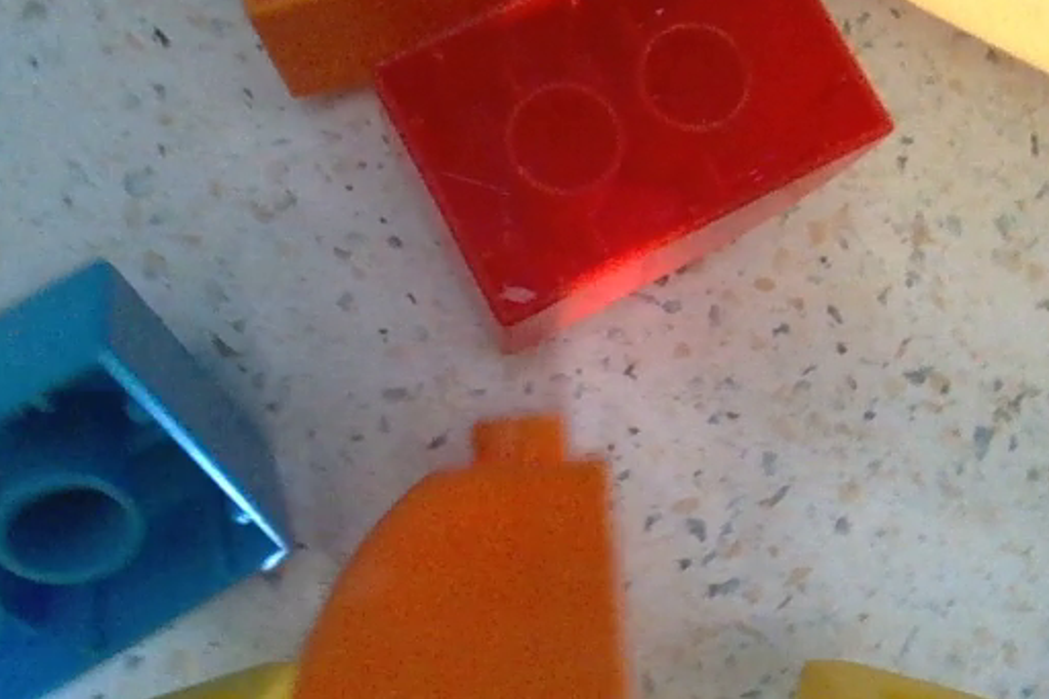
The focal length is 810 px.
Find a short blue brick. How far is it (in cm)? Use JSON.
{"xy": [27, 519], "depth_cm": 8.1}
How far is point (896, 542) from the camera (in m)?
0.104
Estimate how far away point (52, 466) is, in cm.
7.6
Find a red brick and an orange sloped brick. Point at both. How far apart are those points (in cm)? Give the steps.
Red brick: pixel (632, 109), depth ≈ 8.5 cm
Orange sloped brick: pixel (468, 642), depth ≈ 7.1 cm
Gap in the image plane ≈ 5.5 cm
Depth gap = 8.5 - 7.1 = 1.4 cm
Total distance = sqrt(gap in the image plane^2 + depth gap^2) = sqrt(5.5^2 + 1.4^2) = 5.7 cm
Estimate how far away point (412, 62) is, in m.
0.083
